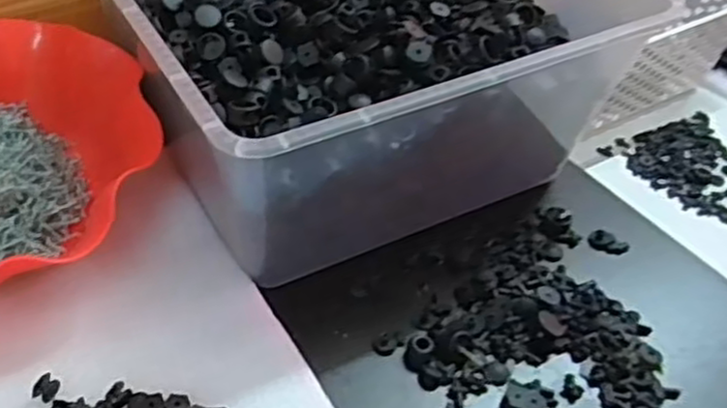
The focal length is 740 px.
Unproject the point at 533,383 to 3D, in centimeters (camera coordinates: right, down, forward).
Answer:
(8.8, 9.7, 43.4)

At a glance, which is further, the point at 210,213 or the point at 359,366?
the point at 210,213

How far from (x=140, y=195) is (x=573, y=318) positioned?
27.8 cm

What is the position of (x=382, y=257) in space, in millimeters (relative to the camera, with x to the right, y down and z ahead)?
(9, 33, 476)

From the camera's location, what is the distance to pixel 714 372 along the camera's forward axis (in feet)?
1.49

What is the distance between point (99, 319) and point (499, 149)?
0.872ft

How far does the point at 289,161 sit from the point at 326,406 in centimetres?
13.0

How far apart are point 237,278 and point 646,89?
1.688 feet

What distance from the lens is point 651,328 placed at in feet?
1.55

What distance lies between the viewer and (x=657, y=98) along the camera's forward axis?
812 mm

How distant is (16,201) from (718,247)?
0.59 metres

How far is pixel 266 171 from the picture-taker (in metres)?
0.37

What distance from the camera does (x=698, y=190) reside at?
734 millimetres

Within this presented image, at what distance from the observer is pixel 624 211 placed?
21.51 inches

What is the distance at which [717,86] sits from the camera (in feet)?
2.75

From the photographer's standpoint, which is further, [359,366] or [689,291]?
[689,291]

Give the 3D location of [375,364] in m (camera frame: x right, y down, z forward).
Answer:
(0.003, 0.089, 0.429)

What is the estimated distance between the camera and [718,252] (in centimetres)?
71.1

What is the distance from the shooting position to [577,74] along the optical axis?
0.46 metres

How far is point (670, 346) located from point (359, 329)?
0.17 metres
